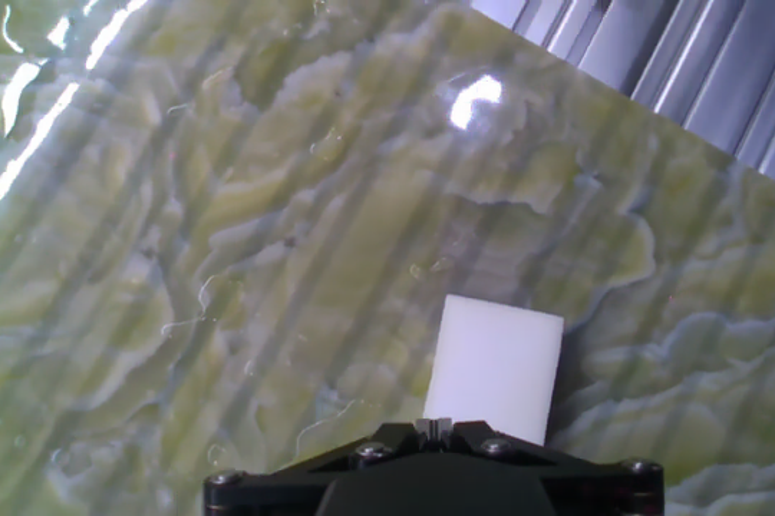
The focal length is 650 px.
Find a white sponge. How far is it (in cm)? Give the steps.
Position in the image: (497, 350)
Edge pixels: (435, 358), (552, 380)
Size in the image = sqrt((552 - 435)^2 + (380 - 358)^2) = 119 px
Physical size: about 6.8 cm
Depth = focal length * physical size / size in the image = 650 * 6.8 / 119 = 37.1 cm
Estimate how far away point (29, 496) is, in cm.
37.1
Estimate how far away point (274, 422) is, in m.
0.387
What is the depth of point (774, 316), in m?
0.419
